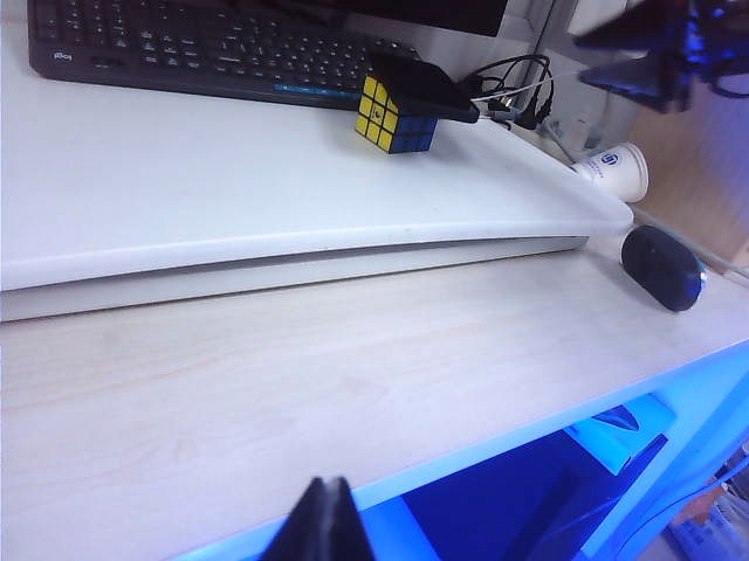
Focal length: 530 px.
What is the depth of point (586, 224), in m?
0.510
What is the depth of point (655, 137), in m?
0.678
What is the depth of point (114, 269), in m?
0.296
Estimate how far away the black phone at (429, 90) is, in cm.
53.6
